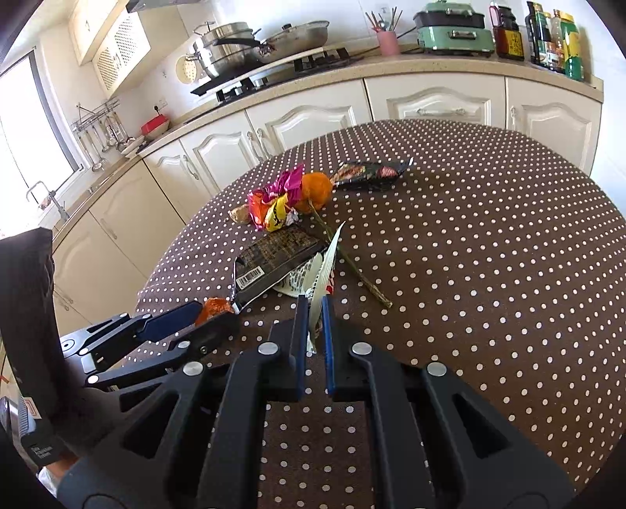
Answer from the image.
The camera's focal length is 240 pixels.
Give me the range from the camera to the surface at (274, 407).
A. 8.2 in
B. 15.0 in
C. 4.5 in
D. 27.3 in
C
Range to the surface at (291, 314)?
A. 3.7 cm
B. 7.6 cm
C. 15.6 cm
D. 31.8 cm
C
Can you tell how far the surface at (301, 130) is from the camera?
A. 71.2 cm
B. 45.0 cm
A
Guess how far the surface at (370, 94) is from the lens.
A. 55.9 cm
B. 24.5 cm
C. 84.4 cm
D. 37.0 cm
A
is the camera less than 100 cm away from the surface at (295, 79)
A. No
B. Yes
B
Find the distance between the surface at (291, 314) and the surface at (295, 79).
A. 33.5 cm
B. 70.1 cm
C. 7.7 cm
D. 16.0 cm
B
